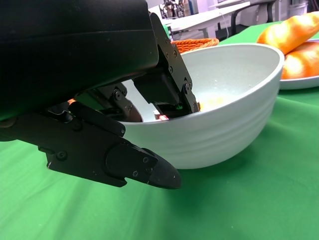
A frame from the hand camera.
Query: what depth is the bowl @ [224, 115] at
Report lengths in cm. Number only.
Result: 13.8
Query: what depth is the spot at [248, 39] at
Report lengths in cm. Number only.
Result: 63.0
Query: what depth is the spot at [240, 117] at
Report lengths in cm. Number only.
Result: 14.4
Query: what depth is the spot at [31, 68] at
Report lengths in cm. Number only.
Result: 6.1
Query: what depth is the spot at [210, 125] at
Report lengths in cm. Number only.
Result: 14.1
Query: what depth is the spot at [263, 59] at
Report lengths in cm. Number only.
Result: 22.2
